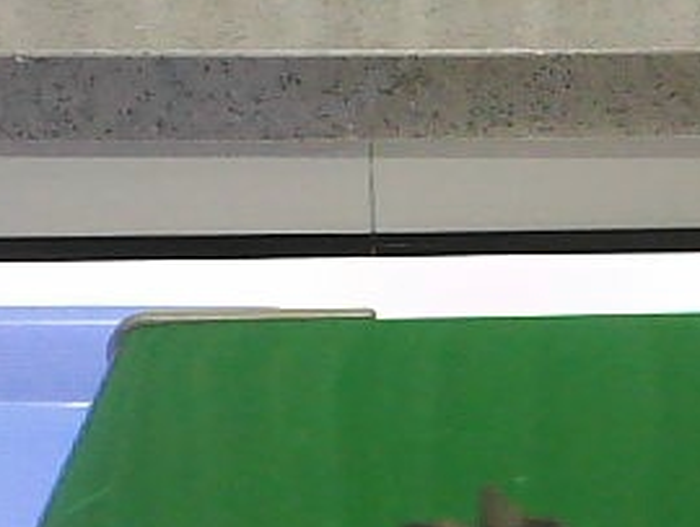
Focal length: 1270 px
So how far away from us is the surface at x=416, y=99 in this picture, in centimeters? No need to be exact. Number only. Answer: 55
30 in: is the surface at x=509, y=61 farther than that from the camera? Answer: no
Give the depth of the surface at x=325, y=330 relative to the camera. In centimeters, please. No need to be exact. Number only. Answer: 38
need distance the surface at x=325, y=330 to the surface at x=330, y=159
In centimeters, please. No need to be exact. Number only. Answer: 20
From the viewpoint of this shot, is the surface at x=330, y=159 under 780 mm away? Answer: yes
